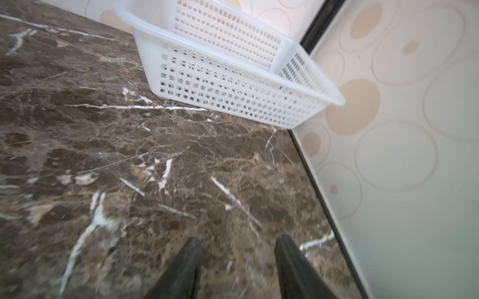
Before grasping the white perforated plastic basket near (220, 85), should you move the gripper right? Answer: nope
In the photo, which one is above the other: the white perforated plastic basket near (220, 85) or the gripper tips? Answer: the white perforated plastic basket near (220, 85)
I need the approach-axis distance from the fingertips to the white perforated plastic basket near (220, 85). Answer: 19.1 centimeters
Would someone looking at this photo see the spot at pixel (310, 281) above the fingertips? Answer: nope
